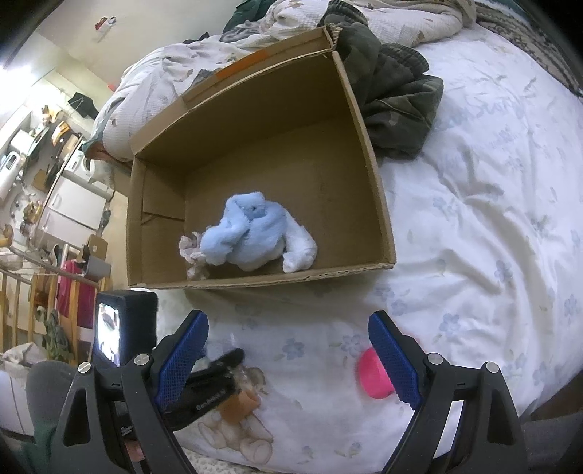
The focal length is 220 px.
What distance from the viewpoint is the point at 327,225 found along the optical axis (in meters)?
0.23

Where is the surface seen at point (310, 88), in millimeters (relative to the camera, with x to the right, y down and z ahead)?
(20, -163, 178)

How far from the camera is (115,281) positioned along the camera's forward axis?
4.561 feet

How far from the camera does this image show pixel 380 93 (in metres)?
0.20

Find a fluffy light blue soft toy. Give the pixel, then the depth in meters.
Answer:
[251, 233], 0.206 meters

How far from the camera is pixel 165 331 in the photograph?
29.4 cm

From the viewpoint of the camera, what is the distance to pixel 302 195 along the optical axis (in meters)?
0.25

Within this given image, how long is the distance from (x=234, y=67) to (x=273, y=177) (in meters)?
0.24

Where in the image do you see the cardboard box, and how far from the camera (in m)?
(368, 153), 0.122 m

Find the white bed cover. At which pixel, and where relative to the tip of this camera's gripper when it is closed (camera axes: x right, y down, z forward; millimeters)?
[473,226], offset (184, -63, 39)

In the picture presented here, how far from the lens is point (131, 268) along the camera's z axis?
228mm

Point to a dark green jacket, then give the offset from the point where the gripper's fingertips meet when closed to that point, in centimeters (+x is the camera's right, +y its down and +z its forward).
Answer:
[393, 98], offset (11.2, -20.5, 5.4)

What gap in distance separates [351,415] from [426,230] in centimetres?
19.3

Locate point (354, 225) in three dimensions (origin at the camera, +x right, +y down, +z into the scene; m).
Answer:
(0.065, -0.028, 0.220)

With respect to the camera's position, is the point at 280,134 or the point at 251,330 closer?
the point at 251,330

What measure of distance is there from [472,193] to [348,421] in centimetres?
26.2

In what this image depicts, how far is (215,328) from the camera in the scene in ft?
0.84

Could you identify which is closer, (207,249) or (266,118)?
(207,249)

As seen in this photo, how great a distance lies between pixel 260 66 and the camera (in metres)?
0.27

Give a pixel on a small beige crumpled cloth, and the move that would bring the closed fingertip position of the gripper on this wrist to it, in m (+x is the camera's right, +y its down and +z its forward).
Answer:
[193, 251], offset (-0.110, -0.038, 0.107)

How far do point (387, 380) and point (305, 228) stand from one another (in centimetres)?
16.4

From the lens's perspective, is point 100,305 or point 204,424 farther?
point 204,424
